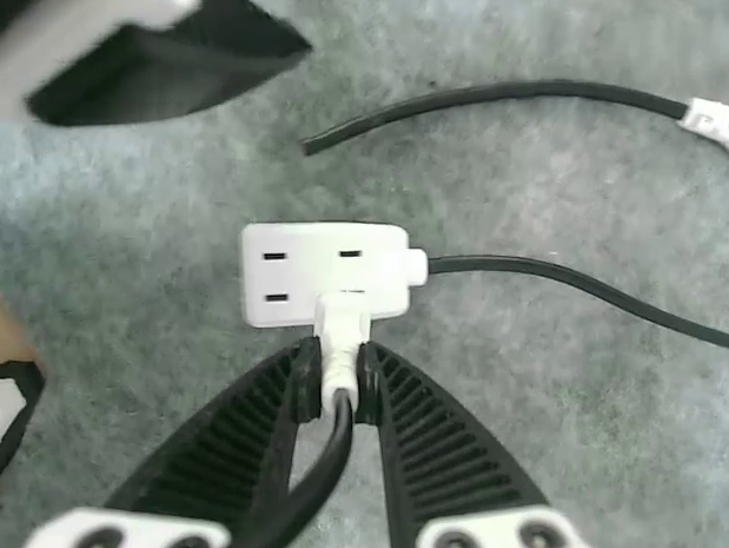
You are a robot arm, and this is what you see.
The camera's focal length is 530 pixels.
1. What distance is the surface at (412, 246) from the camera at, in mm? Digits only.
174
2. For this image, determine the depth of the surface at (436, 44). Give it in mm. Digits only.
169
3. Depth reading at the surface at (554, 51), in mm? Digits only.
172
4. How far away does the surface at (554, 331) sit from the point where this was shot, in mm? Digits only.
179
5. What's the depth to the surface at (682, 437), in mm? Digits only.
185
